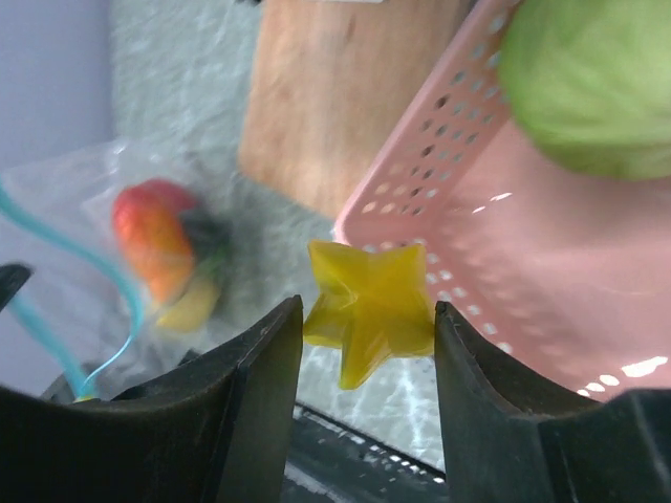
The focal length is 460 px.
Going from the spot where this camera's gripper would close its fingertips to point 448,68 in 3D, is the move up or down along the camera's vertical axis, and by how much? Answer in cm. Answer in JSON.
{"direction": "up", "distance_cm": 10.6}

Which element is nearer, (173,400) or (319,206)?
(173,400)

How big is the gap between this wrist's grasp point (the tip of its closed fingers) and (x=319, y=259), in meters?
0.022

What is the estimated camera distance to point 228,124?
51.0cm

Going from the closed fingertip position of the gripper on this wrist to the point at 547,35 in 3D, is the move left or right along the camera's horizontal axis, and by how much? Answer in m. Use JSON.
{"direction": "right", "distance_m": 0.072}

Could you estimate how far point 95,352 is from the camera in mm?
416

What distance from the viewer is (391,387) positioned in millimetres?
363

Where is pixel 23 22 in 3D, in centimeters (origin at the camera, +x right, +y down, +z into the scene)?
(-45.3, -33.6, 71.4)

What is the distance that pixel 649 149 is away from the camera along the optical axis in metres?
0.166

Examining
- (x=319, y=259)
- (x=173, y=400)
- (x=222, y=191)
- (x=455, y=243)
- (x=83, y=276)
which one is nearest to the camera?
(x=173, y=400)

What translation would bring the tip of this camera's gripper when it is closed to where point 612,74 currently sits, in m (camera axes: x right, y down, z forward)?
(0.089, -0.082, 0.005)

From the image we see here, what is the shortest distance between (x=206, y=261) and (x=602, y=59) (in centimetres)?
39.9

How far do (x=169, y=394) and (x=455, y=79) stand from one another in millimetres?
206

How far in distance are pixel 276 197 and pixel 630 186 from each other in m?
0.315

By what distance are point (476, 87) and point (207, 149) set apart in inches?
15.09

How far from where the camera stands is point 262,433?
0.098 m

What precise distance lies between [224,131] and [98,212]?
0.508 ft

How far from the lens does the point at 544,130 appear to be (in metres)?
0.188

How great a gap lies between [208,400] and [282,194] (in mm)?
366

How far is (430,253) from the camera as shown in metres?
0.304

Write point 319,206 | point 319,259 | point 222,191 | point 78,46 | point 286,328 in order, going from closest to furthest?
point 286,328
point 319,259
point 319,206
point 222,191
point 78,46

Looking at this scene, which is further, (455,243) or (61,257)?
(61,257)

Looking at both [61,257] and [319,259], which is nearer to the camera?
[319,259]

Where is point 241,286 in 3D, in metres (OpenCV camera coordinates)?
(-0.101, 0.038, 0.513)

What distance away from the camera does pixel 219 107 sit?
52.0 centimetres

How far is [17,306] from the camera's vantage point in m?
0.412

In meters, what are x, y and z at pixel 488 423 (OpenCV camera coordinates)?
(0.022, 0.025, 0.064)
